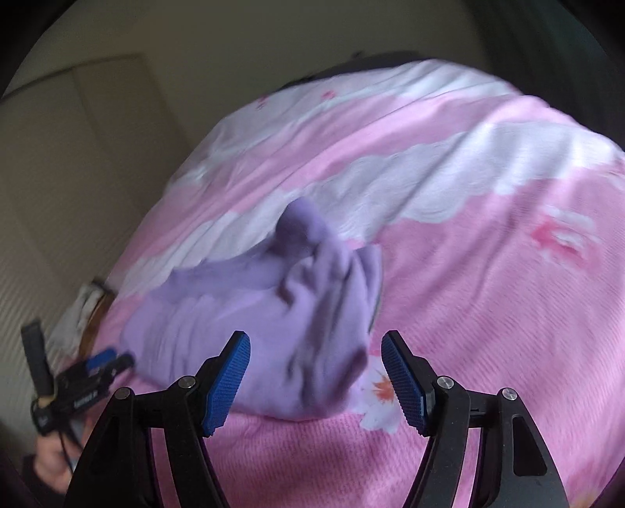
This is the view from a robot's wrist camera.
3D dist the spot at pixel (193, 287) to the spot at pixel (360, 177) ... 0.27 m
camera-to-spot at pixel (378, 84) distance ... 0.47 m
the spot at pixel (360, 177) distance to camera ... 0.27 m
range to the spot at pixel (191, 293) ... 0.31 m
farther from lens, the spot at pixel (295, 382) or the spot at pixel (110, 223) ... the spot at pixel (110, 223)
the spot at pixel (322, 442) depth (from camera) ... 0.13 m
depth reading for the spot at pixel (193, 287) ... 0.32 m
the spot at pixel (322, 442) to the spot at pixel (191, 293) dist ... 0.27 m
